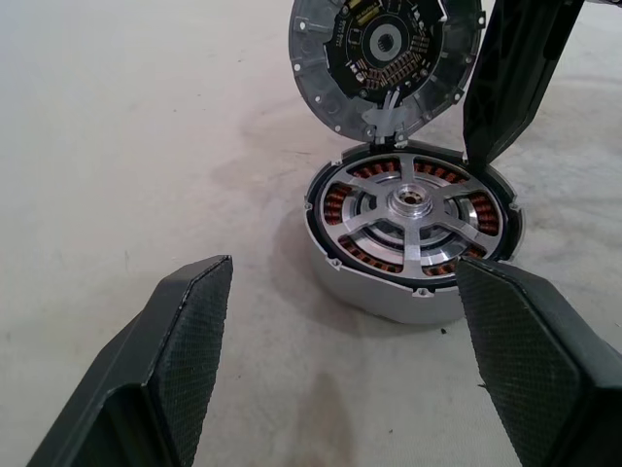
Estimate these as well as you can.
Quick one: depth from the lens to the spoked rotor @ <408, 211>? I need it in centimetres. 15.0 centimeters.
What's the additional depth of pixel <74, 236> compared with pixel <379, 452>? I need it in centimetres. 6.1 centimeters.
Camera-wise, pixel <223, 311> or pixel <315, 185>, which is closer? Pixel <223, 311>.
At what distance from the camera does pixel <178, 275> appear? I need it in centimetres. 8.4 centimeters.
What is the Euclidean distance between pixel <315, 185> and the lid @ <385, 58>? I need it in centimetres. 5.8 centimeters.
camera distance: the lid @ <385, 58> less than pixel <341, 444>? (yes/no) No.
